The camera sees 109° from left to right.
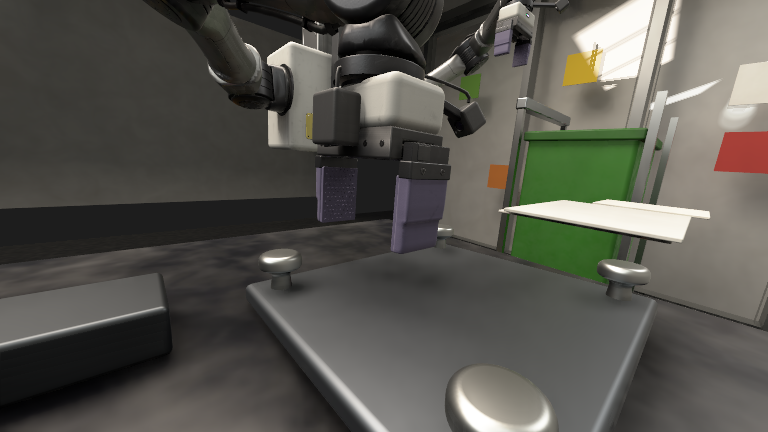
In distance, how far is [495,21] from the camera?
2.684ft

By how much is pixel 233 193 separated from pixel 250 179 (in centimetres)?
46.5

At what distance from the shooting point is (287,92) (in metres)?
0.72

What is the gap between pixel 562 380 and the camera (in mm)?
104

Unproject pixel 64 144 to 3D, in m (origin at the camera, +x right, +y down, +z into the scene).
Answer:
(-4.965, -1.111, 4.309)

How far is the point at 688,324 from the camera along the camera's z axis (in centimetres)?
19.0

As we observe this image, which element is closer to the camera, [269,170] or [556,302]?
[556,302]

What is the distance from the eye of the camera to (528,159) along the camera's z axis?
1522 mm

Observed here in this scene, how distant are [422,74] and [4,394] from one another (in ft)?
0.83

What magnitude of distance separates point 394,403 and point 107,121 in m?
6.58

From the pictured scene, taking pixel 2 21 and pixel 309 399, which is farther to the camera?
pixel 2 21

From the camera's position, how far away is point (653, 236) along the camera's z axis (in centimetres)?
39.6

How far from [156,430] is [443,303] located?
5.26 inches

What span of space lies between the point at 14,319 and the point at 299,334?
0.11m

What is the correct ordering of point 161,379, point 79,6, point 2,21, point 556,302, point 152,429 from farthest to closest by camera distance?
point 79,6 > point 2,21 > point 556,302 > point 161,379 > point 152,429

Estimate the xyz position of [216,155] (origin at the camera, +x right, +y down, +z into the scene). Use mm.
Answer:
(-3418, -1235, 5658)

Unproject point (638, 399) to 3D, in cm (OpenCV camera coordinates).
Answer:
(11.3, 8.1, 12.3)

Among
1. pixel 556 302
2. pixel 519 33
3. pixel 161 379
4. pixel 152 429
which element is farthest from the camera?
pixel 519 33

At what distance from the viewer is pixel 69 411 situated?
0.330 ft

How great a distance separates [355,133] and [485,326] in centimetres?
14.2

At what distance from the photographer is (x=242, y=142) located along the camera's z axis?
19.435ft

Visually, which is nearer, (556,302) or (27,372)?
(27,372)

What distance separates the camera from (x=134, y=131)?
15.738 feet
